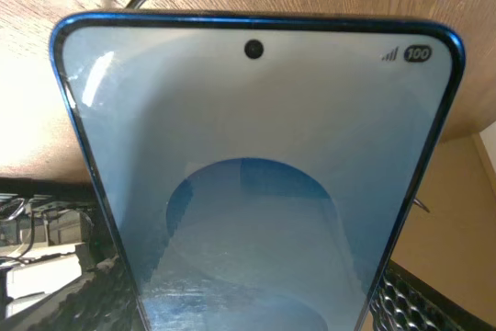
To line the hand up with the phone at <259, 119>, how far left or right, and how far up or down? (Unit: cm)
=> 0.1 centimeters right, 5.3 centimeters up
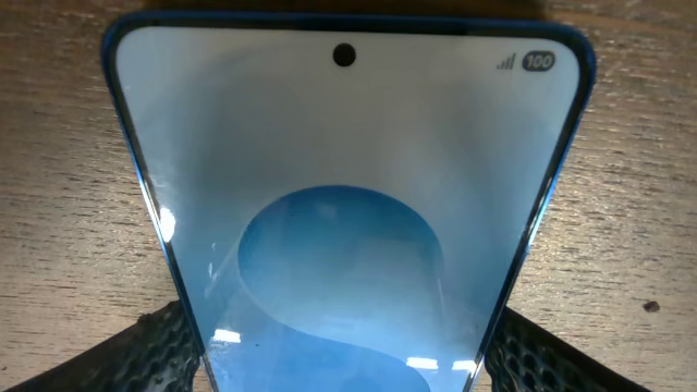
To line the hand up with the phone at <350, 141>, how far left or right, and how far up or down? (Unit: cm)
=> 0.1 centimeters right, 5.4 centimeters up
